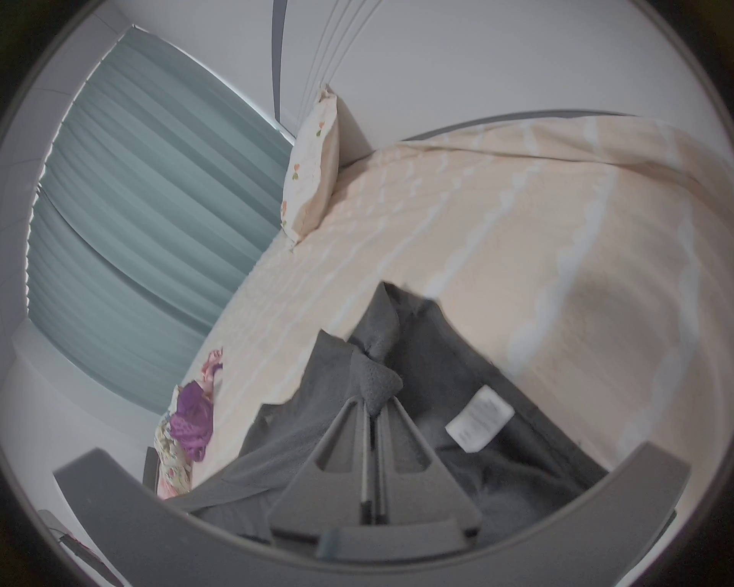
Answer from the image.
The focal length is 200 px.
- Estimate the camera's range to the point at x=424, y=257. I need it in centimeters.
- 17.9 centimeters
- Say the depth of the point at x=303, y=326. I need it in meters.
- 0.258 meters
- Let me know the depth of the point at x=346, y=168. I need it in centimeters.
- 63.1 centimeters
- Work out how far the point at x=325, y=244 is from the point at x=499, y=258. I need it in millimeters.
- 305 millimeters
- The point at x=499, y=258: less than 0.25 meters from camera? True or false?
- True
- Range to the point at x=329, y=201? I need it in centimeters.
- 53.8 centimeters
